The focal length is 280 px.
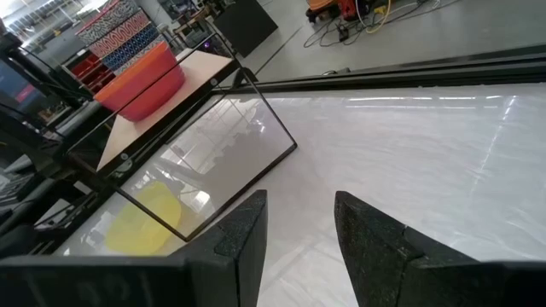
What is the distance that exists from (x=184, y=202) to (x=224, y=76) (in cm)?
26.1

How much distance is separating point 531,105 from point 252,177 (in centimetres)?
35.0

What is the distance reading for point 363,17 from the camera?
8.372ft

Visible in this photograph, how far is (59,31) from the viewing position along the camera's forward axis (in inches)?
130.11

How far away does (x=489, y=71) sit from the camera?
320mm

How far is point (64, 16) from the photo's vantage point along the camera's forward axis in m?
3.29

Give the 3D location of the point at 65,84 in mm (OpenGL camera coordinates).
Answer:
(-1127, 383, -1466)

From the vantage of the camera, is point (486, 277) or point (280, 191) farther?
point (280, 191)

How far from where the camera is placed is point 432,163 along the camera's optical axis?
28.6 centimetres

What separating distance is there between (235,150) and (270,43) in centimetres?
347.0

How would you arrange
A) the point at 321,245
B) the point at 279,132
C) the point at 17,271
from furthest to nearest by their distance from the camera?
1. the point at 279,132
2. the point at 321,245
3. the point at 17,271

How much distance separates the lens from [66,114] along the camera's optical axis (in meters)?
1.42

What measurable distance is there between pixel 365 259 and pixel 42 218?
51.01 inches

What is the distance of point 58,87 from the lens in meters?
1.31

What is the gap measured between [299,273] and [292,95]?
1.235ft

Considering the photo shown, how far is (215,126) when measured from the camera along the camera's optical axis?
2.218 ft

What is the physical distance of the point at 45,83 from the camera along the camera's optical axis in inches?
44.98

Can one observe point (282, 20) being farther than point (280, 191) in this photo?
Yes

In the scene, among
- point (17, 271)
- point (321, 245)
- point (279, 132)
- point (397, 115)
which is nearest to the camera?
point (17, 271)

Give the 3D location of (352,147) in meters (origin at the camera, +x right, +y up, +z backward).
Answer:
(0.107, 0.010, -0.366)

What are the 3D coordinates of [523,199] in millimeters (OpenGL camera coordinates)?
(205, -36, -220)

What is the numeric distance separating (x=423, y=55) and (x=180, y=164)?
1.68 m
